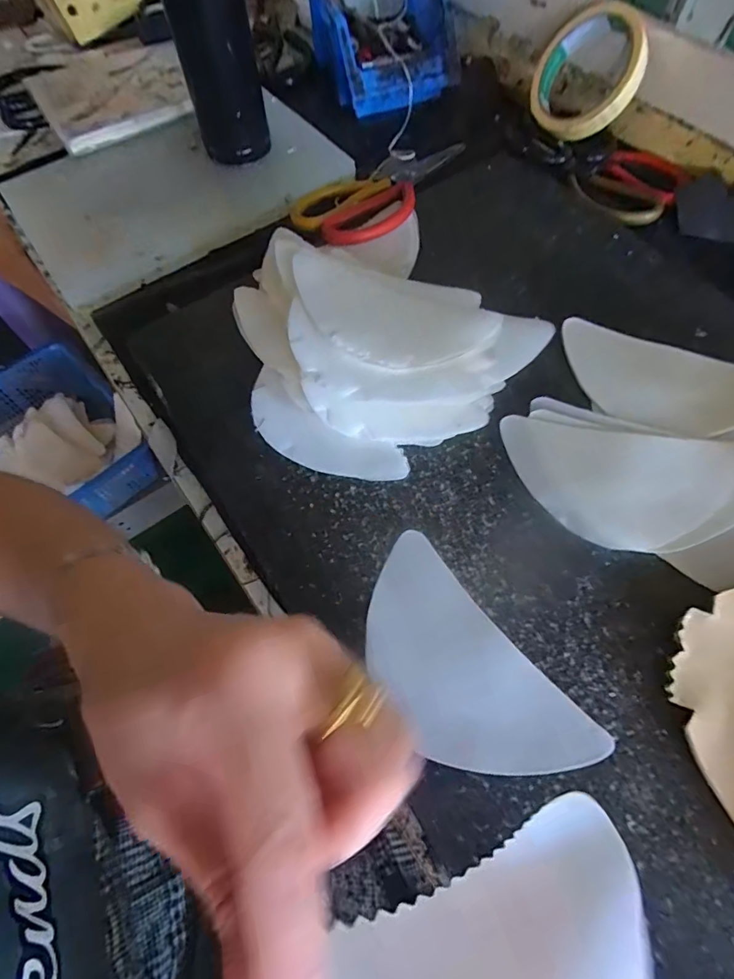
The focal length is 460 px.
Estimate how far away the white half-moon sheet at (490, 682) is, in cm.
24.6
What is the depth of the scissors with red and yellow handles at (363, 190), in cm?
43.3
